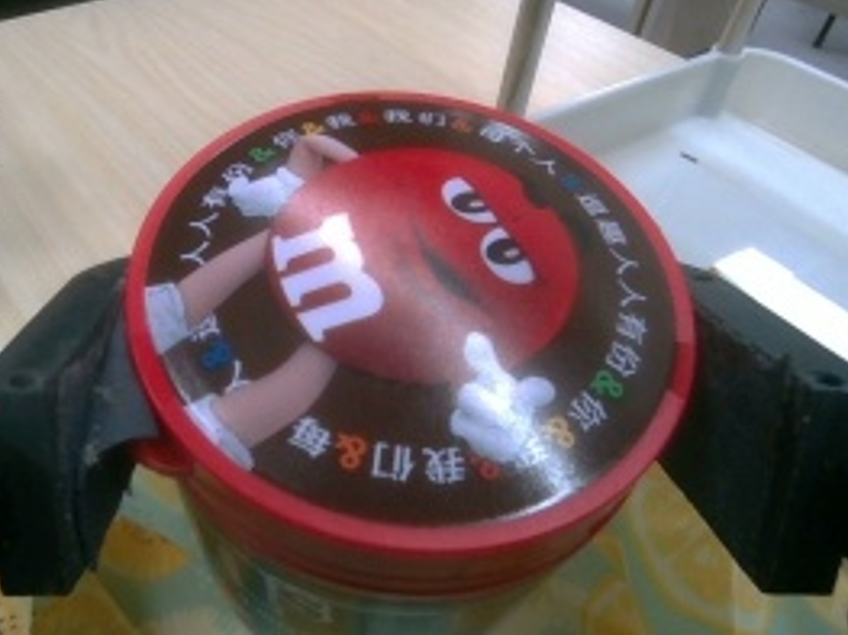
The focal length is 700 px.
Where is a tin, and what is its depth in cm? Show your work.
Location: (411, 330)
Endpoints: (137, 362), (691, 362)
Size in the image = 691 − 137 = 554 px
Real size ≈ 5.9 cm
Distance from the camera = focal length × real size ÷ size in the image = 700 × 5.9 ÷ 554 = 7.5 cm
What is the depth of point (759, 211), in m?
0.337
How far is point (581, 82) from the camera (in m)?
0.484
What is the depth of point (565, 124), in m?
0.318
